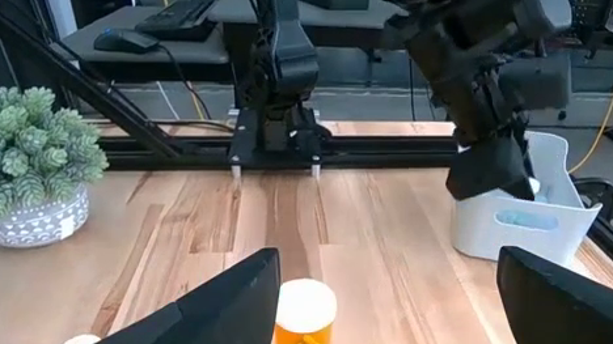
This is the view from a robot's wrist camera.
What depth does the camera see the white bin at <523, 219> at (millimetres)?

It's roughly 389 mm from the lens.

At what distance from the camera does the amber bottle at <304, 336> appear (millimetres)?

I'd say 277 mm.

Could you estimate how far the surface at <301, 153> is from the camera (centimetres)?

59.8 cm from the camera.

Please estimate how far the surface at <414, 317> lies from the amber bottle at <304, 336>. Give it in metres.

Roughly 0.129 m.

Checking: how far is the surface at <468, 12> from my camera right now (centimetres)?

Estimated at 33.8 cm.

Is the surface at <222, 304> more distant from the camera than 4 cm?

Yes

